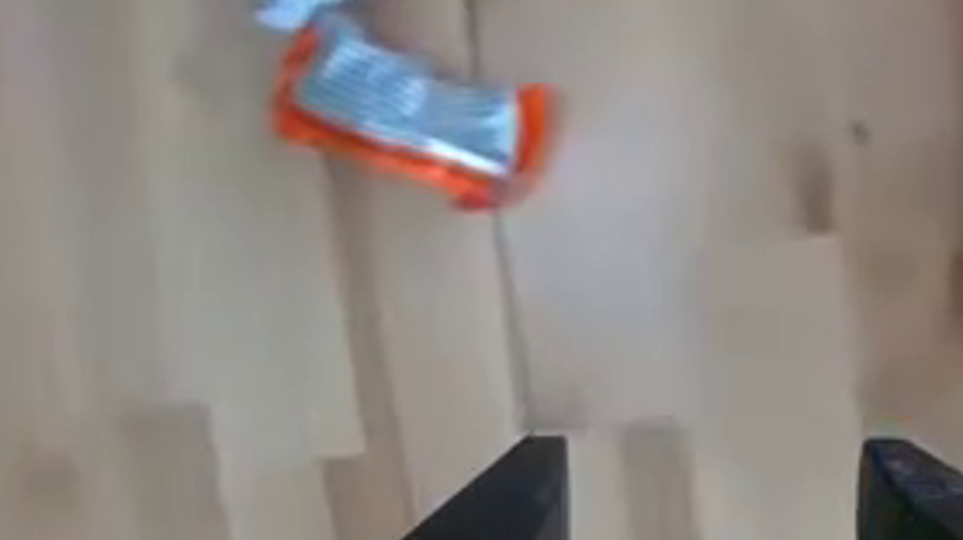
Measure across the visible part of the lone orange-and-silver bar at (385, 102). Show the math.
Actual size ≈ 6.8 cm
Edge pixels: (283, 63), (542, 162)
Size in the image = √((542 - 283)² + (162 - 63)²) = 277 px
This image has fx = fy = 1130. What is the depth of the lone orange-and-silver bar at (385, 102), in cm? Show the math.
Depth = focal length · actual size / size in the image = 1130 · 6.8 / 277 = 27.7 cm
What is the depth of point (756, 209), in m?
0.285
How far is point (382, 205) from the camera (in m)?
0.297
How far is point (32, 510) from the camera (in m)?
0.319
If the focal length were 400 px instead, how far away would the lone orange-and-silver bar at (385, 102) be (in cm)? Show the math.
Depth = focal length · actual size / size in the image = 400 · 6.8 / 277 = 9.8 cm
